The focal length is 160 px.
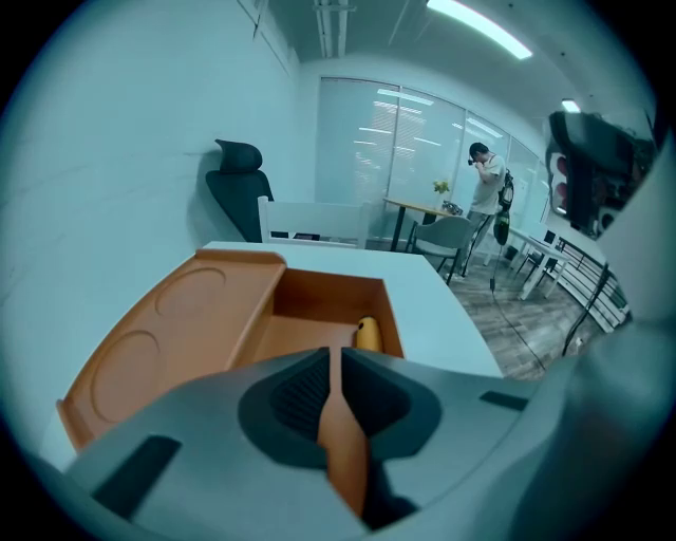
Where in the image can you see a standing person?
(487, 174)

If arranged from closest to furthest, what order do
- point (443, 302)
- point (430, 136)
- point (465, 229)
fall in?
point (443, 302) < point (465, 229) < point (430, 136)

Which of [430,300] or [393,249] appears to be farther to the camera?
[393,249]

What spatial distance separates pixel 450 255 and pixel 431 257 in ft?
3.137

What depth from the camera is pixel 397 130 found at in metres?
1.758

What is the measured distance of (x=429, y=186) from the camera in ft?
7.074

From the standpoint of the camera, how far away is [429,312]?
224 millimetres

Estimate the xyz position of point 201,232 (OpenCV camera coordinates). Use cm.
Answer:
(-63.7, -18.0, 61.3)

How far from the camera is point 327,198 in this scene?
231.0 cm

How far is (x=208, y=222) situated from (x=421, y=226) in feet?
4.873

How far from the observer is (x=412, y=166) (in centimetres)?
202.0

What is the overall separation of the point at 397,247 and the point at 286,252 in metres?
2.385

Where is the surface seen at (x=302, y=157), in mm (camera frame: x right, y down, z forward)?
(-466, -1589, 1942)

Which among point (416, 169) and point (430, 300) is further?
point (416, 169)

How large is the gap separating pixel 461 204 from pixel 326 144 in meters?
2.431

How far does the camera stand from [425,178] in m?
2.091

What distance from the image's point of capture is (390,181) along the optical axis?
2159mm

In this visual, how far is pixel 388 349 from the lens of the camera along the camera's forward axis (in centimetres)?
13.8
